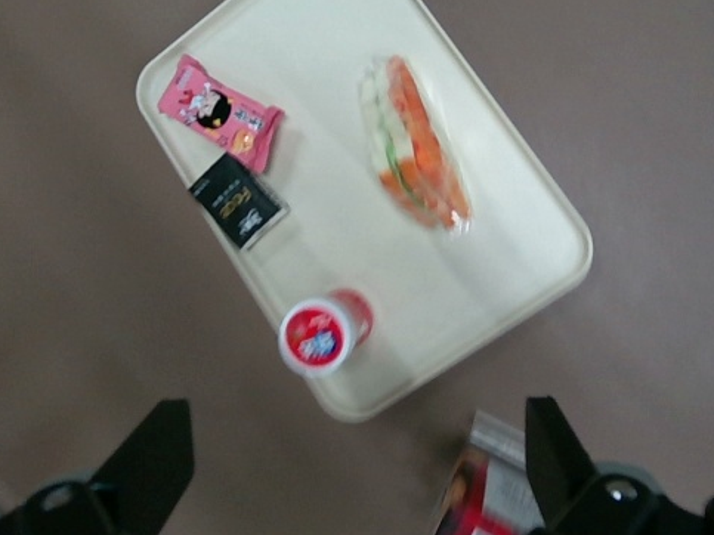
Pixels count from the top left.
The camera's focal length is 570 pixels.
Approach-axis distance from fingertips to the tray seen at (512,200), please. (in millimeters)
324 mm
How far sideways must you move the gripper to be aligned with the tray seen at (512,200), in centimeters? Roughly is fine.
Right: 10 cm
